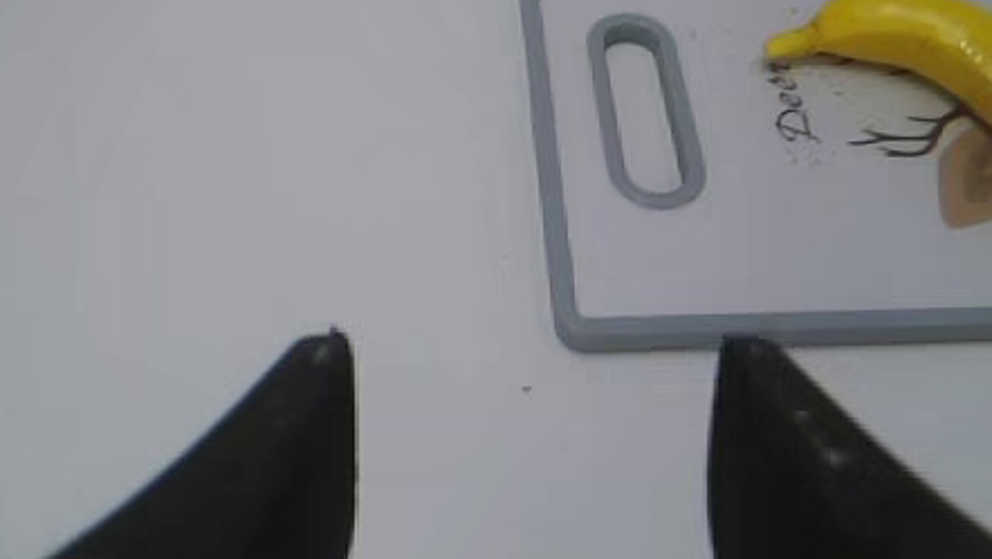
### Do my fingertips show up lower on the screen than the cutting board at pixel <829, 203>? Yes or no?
yes

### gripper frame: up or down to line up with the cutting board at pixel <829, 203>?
down

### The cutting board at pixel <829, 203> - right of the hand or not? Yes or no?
yes

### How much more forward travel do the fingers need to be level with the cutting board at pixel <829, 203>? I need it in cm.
about 30cm

